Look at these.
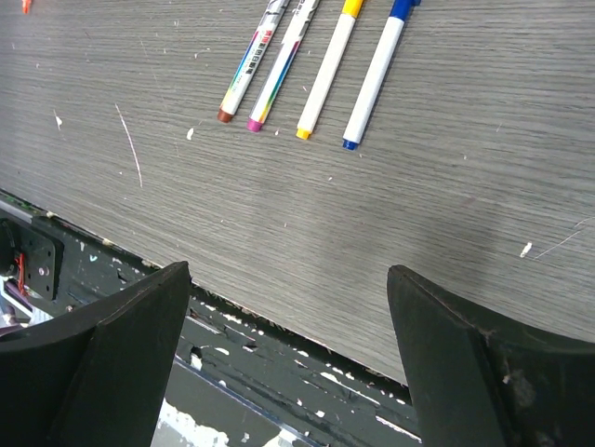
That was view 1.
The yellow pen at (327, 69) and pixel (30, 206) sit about 39.5 cm from each other.
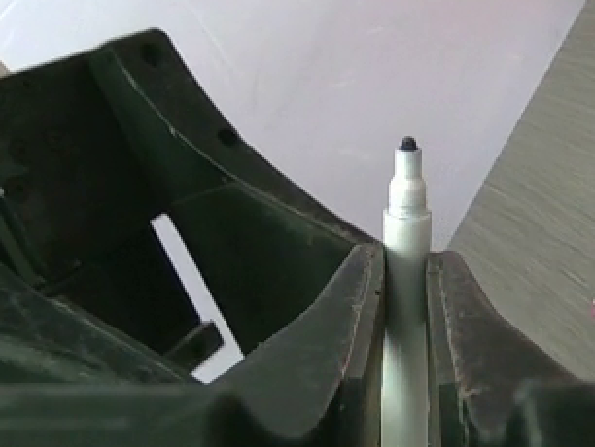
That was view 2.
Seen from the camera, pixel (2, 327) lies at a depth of 14.9 cm.
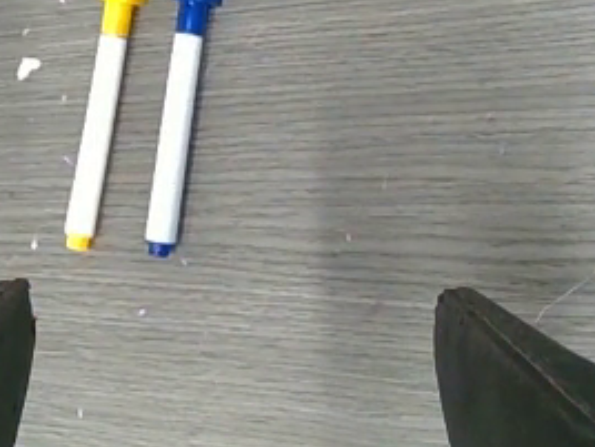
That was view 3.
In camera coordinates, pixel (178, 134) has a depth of 27.4 cm.
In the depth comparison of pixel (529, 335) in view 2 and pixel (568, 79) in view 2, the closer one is pixel (529, 335) in view 2.
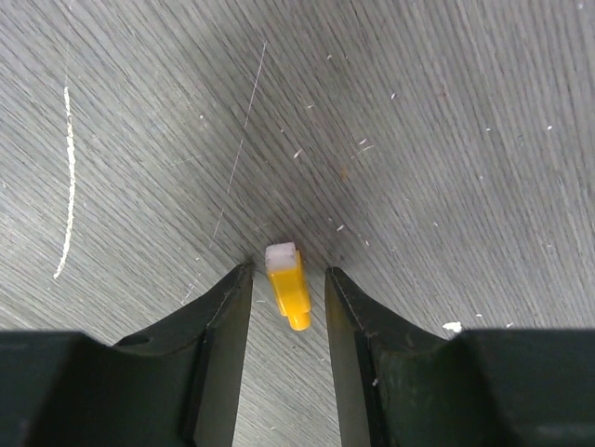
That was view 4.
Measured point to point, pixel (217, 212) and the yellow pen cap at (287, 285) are 3.8 cm apart.
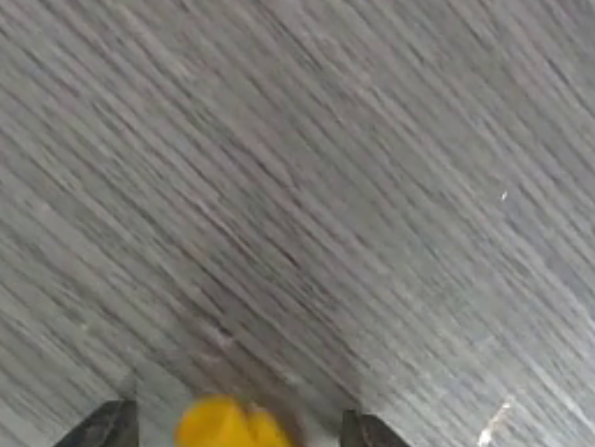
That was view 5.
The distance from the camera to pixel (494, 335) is 15.0 cm.
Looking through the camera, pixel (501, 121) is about 14.0 cm away.
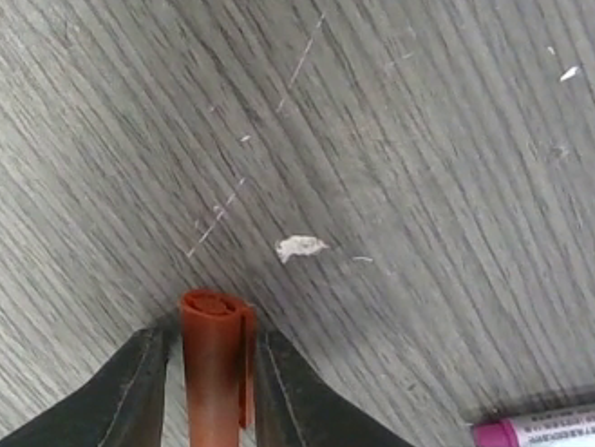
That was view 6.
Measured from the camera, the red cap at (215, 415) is 14.5 cm away.
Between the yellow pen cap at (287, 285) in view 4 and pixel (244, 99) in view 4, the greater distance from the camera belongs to the yellow pen cap at (287, 285) in view 4.
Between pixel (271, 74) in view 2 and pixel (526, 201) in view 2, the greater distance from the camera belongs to pixel (271, 74) in view 2.
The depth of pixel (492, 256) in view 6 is 14.6 cm.
